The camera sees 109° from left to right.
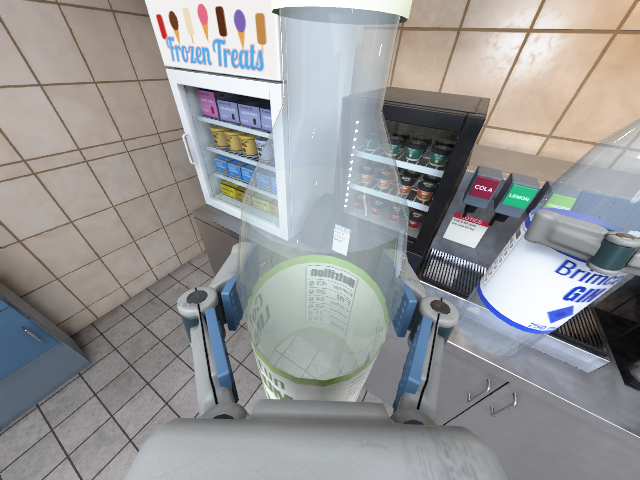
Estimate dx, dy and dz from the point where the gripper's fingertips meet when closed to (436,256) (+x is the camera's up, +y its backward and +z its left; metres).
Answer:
(-0.054, -0.855, -0.505)

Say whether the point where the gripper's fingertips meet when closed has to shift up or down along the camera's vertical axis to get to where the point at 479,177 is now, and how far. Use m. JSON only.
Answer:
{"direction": "up", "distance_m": 0.205}

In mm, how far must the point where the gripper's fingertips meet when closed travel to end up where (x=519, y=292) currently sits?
208

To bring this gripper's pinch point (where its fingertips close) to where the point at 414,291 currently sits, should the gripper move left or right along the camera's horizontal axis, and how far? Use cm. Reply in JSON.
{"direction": "right", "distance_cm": 4.4}

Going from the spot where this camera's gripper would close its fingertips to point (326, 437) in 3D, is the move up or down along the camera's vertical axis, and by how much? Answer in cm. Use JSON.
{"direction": "down", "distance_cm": 2.1}

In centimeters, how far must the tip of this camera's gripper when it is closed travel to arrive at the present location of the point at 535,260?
19.8

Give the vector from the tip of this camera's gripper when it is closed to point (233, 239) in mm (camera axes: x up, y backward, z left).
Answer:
(20, -1127, 478)

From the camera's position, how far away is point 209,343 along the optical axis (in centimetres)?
7.7

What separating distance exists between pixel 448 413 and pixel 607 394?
572 mm

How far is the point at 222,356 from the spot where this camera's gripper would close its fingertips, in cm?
7.2

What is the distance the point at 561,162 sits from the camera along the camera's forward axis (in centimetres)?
88.7

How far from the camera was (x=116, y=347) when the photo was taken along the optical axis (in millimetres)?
1609

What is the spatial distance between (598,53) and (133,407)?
2.664 meters

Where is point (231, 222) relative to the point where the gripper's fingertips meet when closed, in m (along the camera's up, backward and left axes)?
(0.116, -1.148, 0.497)

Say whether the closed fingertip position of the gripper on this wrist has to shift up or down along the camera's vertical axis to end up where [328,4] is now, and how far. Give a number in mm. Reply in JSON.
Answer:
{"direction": "up", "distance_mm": 61}

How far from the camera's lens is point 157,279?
6.788ft

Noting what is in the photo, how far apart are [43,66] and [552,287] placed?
6.659ft

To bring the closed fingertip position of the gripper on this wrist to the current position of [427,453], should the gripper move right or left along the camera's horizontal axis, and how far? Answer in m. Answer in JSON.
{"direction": "right", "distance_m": 0.021}

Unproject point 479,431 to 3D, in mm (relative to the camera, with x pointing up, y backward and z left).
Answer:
(-849, -1012, -707)

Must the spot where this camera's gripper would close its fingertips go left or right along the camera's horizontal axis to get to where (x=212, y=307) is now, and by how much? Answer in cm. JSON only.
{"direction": "left", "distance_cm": 4.3}
